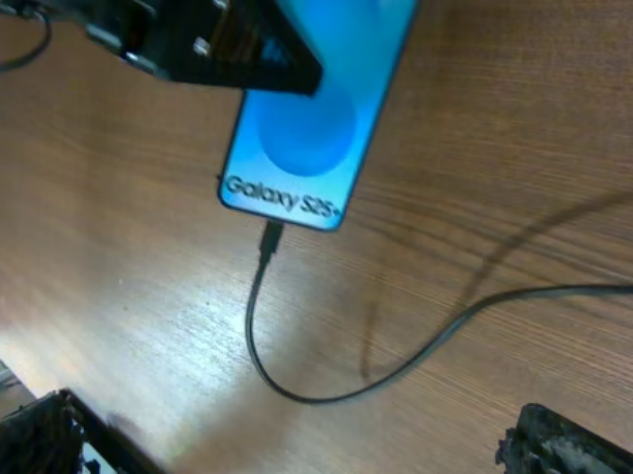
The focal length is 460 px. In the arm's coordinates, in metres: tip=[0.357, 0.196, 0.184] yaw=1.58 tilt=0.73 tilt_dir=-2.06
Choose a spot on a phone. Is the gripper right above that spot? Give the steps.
Phone: pixel (303, 134)
Where the gripper would land: (520, 289)
Error right in the picture ≈ -0.101 m
Error up in the picture ≈ 0.084 m
Picture right, in the arm's axes = (cos(yaw), sin(yaw)) = (cos(1.58), sin(1.58)) = (-0.009, 1.000)
Picture up, in the arm's axes = (-sin(yaw), cos(yaw)) = (-1.000, -0.009)
Move = error right × picture right + error up × picture up = -0.101 × (-0.009, 1.000) + 0.084 × (-1.000, -0.009) = (-0.083, -0.102) m
Target = tip + move = (0.357, 0.196) + (-0.083, -0.102) = (0.274, 0.094) m
Distance to move = √((-0.083)² + (-0.102)²) = 0.132 m
Lined up (within 0.02 m)? 0.132 ≥ 0.02, so no
